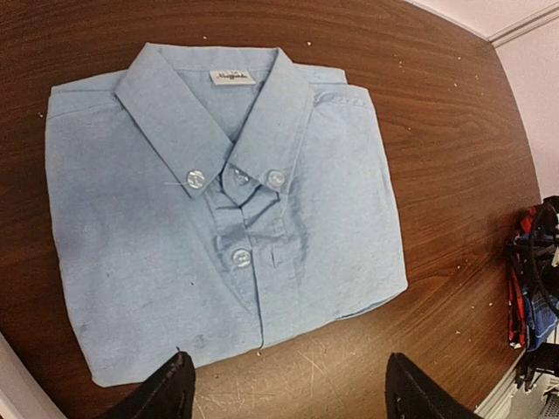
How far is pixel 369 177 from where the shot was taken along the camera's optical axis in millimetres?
252

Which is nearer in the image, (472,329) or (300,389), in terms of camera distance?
(300,389)

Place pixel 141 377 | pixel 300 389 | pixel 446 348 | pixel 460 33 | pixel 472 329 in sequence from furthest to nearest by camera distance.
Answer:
pixel 460 33, pixel 472 329, pixel 446 348, pixel 300 389, pixel 141 377

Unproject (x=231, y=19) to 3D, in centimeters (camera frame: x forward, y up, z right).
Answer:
(24.0, 19.5, -5.5)

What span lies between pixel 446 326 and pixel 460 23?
0.62 meters

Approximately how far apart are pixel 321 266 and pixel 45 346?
0.22 m

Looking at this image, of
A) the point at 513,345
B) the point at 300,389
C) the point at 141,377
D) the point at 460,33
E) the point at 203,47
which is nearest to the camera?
the point at 141,377

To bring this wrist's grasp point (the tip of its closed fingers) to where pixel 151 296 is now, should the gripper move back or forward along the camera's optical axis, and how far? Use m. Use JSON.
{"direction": "forward", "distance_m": 0.074}

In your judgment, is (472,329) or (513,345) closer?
(472,329)

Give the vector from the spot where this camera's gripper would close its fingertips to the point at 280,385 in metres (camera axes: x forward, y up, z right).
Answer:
(0.133, -0.091, -0.006)

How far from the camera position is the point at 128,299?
16.0 centimetres

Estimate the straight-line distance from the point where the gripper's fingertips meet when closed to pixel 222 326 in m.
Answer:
0.10

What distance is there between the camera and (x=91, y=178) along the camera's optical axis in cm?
15.8

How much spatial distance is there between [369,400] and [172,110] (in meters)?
0.32

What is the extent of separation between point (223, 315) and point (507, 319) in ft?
1.66

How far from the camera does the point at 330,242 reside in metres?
0.22

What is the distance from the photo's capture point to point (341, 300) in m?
0.22

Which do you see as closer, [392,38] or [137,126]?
[137,126]

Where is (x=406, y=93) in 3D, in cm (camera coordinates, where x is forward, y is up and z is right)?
(33.1, 15.8, 15.2)

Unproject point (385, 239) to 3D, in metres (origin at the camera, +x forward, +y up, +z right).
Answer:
(0.254, -0.019, 0.089)

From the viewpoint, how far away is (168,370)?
7.7 cm

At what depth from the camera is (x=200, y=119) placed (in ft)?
0.62

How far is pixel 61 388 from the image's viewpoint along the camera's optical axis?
0.15 m

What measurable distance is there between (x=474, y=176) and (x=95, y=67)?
0.49 meters

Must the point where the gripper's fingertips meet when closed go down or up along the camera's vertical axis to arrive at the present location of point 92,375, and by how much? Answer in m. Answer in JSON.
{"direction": "down", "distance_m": 0.053}

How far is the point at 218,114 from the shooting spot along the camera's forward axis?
0.654ft

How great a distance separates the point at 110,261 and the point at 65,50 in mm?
188
